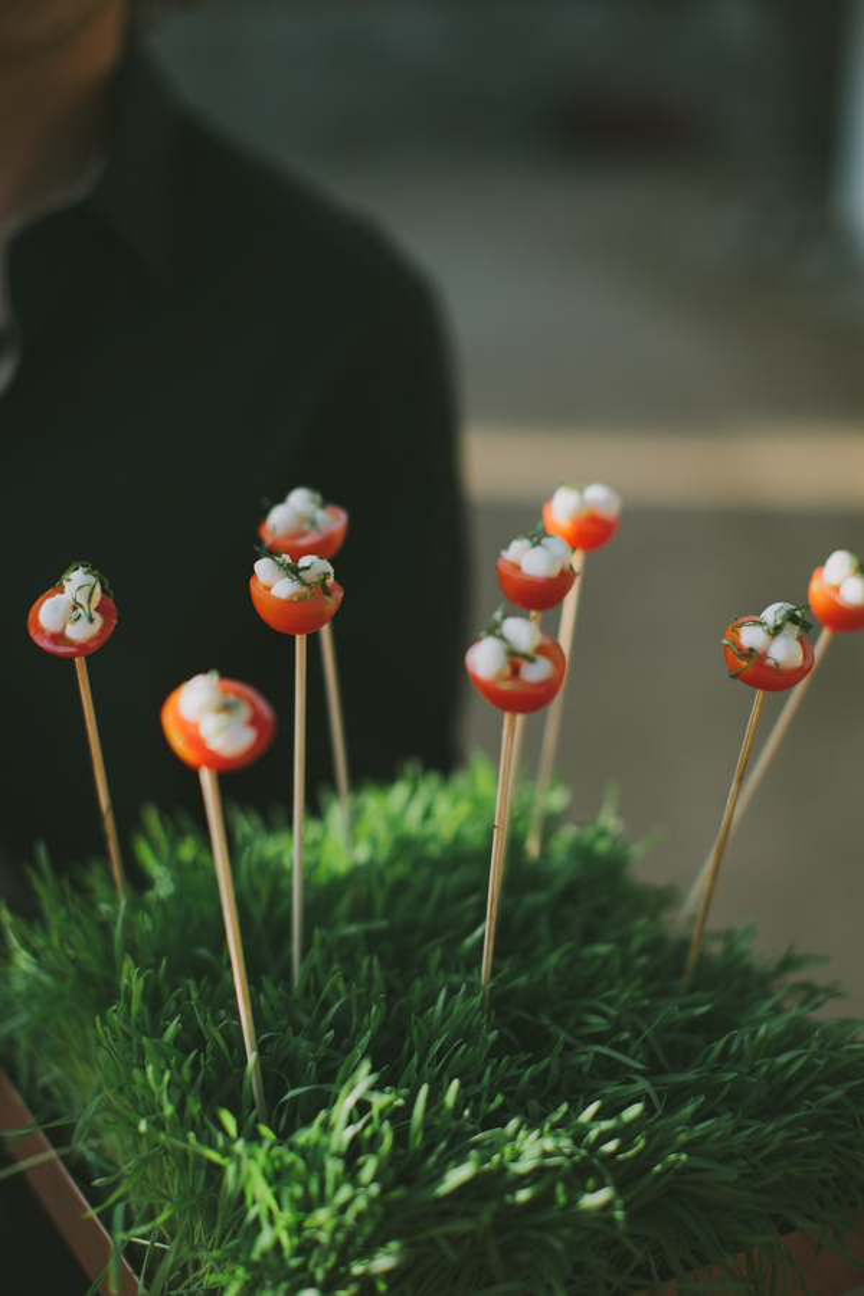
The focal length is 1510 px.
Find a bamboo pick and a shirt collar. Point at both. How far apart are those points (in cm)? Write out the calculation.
Bamboo pick: pixel (234, 929), depth ≈ 36.8 cm
Shirt collar: pixel (140, 170), depth ≈ 65.4 cm
Offset in the image plane ≈ 28.5 cm
Depth offset = 65.4 - 36.8 = 28.6 cm
Straight-line distance = √(offset in the image plane² + depth offset²) = √(28.5² + 28.6²) = 40.4 cm
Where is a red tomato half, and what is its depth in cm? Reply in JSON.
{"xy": [195, 740], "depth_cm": 34.7}
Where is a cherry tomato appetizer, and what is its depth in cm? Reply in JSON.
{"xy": [218, 723], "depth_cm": 34.4}
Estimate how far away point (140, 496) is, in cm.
65.3
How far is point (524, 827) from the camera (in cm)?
51.7
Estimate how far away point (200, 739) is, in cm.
34.6
